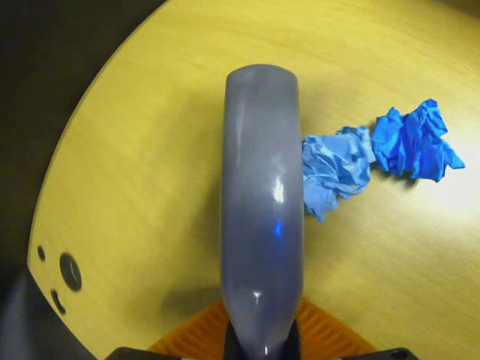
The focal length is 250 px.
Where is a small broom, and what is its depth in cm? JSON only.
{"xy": [261, 199], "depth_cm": 10.5}
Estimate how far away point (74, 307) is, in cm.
20.3
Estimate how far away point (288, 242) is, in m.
0.103
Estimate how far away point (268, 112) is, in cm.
11.3
